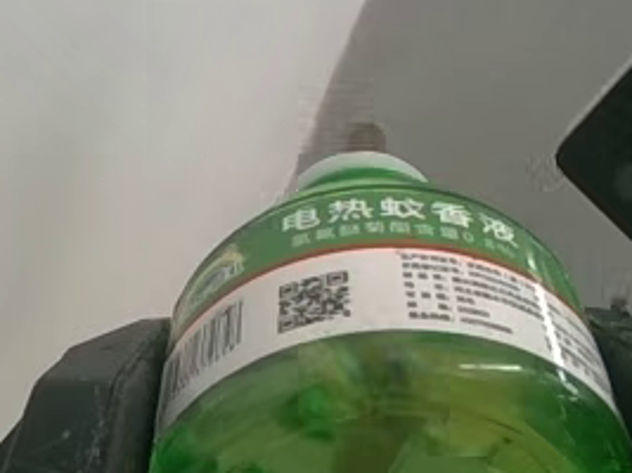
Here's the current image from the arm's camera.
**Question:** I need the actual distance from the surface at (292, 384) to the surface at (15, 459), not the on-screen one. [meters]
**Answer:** approx. 0.02 meters

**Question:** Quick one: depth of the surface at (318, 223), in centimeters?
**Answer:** approx. 9 centimeters

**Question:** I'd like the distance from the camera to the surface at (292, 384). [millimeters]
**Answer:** approx. 74 millimeters

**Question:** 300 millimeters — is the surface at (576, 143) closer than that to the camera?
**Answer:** yes

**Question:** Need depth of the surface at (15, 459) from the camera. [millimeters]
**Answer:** approx. 72 millimeters

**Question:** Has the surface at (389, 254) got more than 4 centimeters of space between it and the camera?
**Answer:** yes

